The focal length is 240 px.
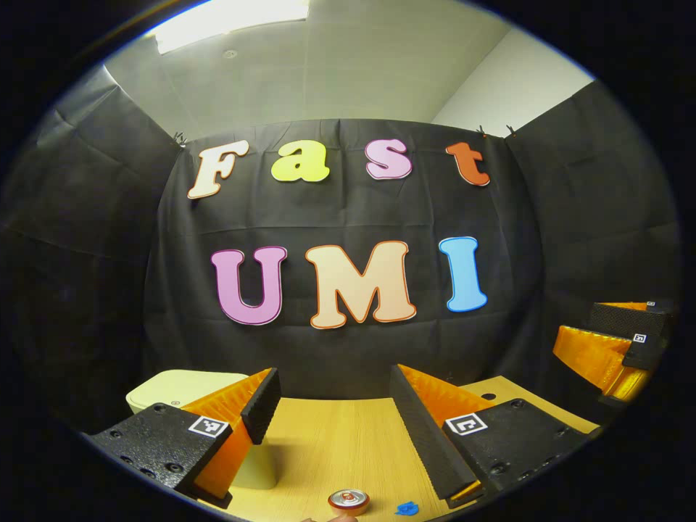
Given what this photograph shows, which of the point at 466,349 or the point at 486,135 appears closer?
the point at 466,349

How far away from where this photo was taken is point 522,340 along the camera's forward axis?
2.122ft

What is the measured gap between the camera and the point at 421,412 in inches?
3.22

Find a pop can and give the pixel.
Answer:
(349, 500)

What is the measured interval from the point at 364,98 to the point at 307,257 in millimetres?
1893

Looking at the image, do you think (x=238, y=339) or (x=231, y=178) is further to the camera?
(x=231, y=178)

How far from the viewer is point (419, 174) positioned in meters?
0.790

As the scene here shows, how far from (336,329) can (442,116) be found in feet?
6.639

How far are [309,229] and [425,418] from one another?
727 mm

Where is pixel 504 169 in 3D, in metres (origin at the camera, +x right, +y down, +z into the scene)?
(0.650, -0.430, 0.727)

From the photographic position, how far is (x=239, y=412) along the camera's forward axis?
0.263 feet

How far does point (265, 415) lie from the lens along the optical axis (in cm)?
10.1

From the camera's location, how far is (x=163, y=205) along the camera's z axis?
0.749 meters

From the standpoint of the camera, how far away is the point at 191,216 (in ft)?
2.506

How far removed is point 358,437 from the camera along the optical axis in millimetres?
438

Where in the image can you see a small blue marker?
[407, 508]

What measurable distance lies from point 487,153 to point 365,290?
32.51 inches

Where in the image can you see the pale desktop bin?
(181, 388)

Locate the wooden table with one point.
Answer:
(322,442)

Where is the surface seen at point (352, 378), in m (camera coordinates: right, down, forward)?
(0.020, 0.447, 0.684)
